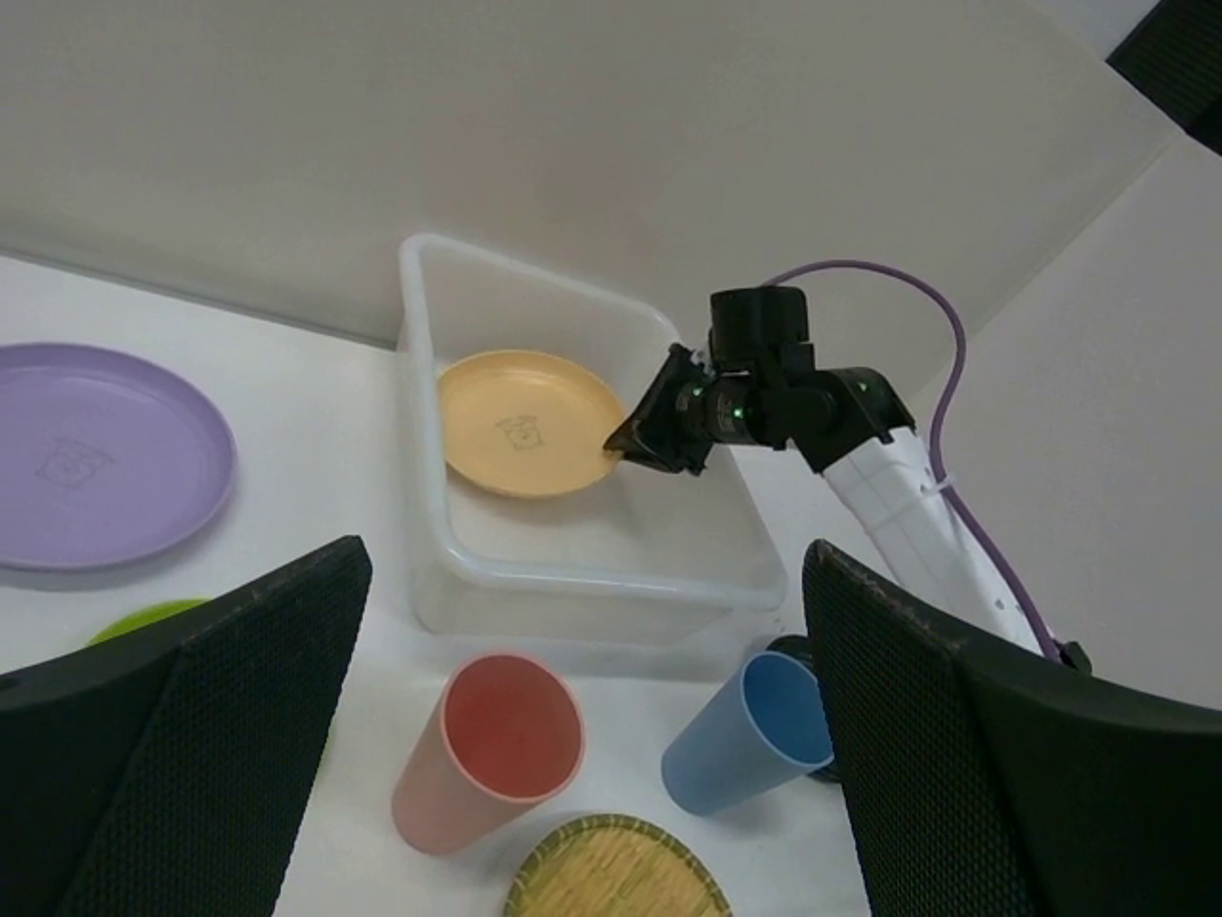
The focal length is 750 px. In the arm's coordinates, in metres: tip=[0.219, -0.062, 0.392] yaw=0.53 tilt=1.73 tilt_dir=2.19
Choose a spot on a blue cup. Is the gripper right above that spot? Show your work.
Blue cup: at (757, 736)
Spot straight below the gripper: below the image
Gap right in the image ≈ 0.258 m
Gap up in the image ≈ 0.161 m
Image right, in the arm's axes = (cos(yaw), sin(yaw)) = (cos(0.53), sin(0.53)) = (0.863, 0.506)
Image up, in the arm's axes = (-sin(yaw), cos(yaw)) = (-0.506, 0.863)
Move = gap right × image right + gap up × image up = 0.258 × (0.863, 0.506) + 0.161 × (-0.506, 0.863) = (0.141, 0.269) m
Goal = tip + move = (0.219, -0.062) + (0.141, 0.269) = (0.360, 0.207) m
Distance to move = √(0.141² + 0.269²) = 0.304 m
Lined up (within 0.02 m)? 0.304 ≥ 0.02, so no
